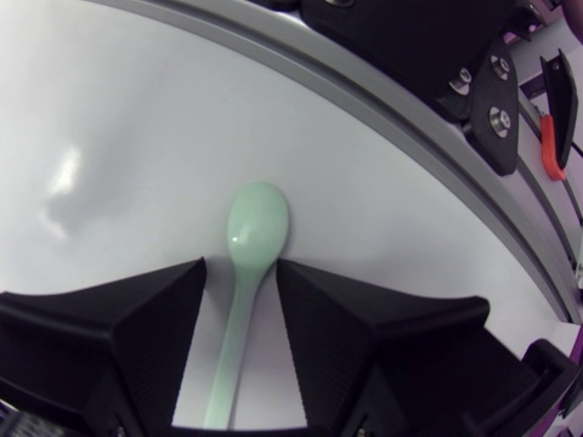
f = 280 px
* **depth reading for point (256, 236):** 4 inches
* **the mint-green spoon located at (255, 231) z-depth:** 4 inches
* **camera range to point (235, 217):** 4 inches
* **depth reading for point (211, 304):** 4 inches
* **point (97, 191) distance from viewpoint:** 4 inches
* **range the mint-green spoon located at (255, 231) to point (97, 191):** 3 inches
